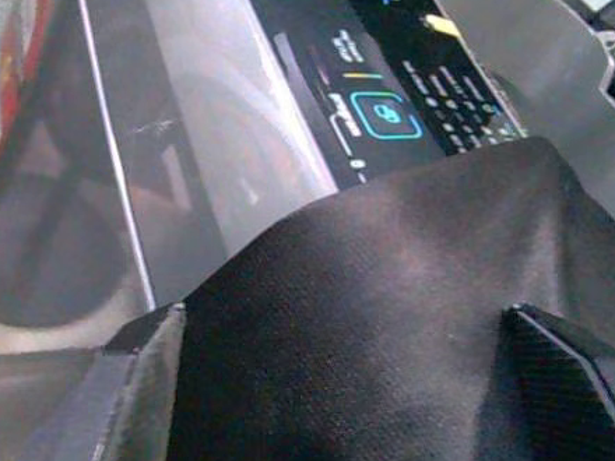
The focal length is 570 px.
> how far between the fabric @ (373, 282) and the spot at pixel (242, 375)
3.2 centimeters
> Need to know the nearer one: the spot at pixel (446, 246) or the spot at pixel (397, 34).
the spot at pixel (446, 246)
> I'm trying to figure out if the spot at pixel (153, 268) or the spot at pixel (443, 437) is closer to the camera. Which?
the spot at pixel (443, 437)
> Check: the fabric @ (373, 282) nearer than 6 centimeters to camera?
no
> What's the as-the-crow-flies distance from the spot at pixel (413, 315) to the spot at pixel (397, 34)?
11.6 centimeters
